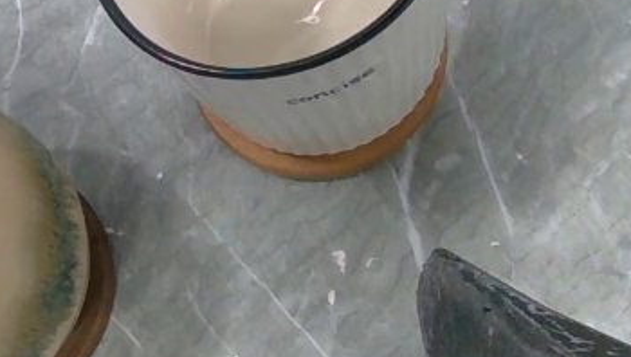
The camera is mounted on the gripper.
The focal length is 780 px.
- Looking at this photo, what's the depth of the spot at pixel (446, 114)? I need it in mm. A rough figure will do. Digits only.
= 270
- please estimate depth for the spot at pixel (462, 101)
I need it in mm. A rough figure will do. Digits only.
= 271
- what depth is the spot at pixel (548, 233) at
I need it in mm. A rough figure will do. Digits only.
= 259
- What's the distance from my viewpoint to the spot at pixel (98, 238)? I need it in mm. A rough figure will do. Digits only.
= 273
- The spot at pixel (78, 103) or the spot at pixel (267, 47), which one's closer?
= spot at pixel (267, 47)
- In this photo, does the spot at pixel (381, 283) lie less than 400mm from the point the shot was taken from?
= Yes.
